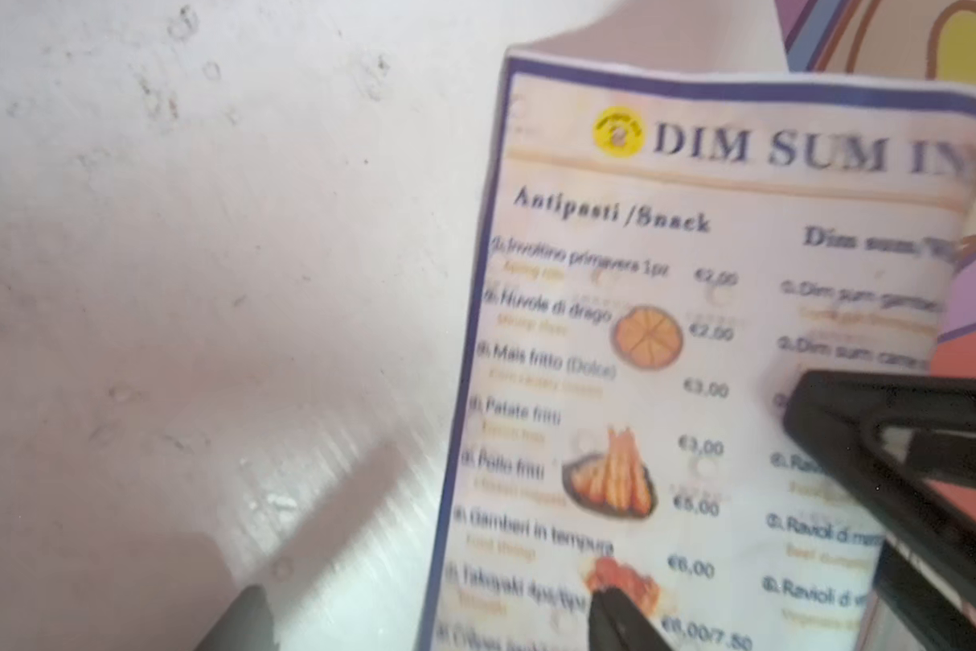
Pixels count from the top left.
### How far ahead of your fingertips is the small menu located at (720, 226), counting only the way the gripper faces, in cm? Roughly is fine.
7 cm

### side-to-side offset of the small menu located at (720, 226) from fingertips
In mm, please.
right: 78 mm

